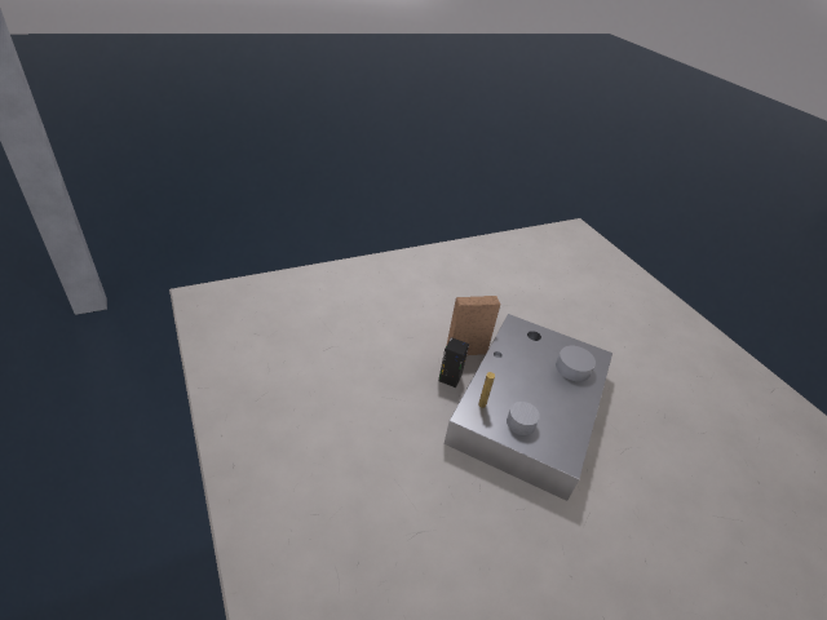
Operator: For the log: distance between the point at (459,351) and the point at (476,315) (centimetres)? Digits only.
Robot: 5.1
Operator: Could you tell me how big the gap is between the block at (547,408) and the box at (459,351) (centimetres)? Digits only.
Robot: 1.7
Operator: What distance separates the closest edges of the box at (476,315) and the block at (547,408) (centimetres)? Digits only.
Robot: 0.5
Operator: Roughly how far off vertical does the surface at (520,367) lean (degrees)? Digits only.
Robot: 90
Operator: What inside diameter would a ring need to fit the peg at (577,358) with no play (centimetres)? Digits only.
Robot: 3.7
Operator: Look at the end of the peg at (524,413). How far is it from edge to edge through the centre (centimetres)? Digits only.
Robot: 2.7
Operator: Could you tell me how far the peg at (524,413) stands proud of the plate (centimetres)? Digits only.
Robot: 1.5
